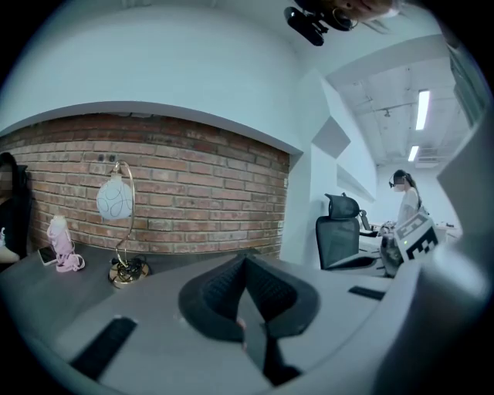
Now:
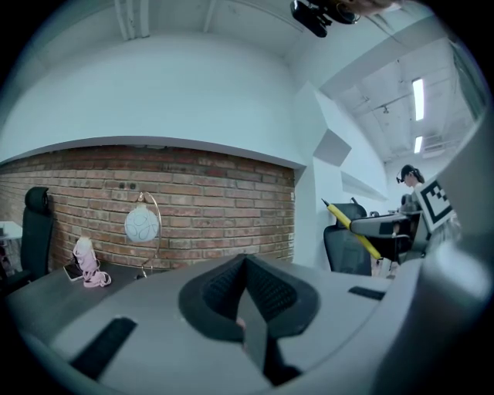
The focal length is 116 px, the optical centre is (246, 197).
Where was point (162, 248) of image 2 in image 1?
[140, 228]
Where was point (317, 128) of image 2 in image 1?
[319, 115]
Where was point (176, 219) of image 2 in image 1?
[157, 197]
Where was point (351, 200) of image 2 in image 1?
[342, 195]
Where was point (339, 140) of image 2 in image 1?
[340, 131]
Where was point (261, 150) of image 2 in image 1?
[258, 127]
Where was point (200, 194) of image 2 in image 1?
[185, 170]
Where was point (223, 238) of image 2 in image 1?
[208, 220]
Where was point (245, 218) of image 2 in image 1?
[234, 201]
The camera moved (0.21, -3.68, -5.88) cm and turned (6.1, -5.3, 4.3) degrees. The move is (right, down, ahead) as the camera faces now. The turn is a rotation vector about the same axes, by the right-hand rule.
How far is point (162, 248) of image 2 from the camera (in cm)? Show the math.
In image 1: (140, 228)
Lens distortion: too large to triangulate
Depth ≈ 50.4 cm
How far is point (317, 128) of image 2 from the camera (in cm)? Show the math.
In image 1: (319, 115)
Lens distortion: too large to triangulate
Depth ≈ 65.8 cm
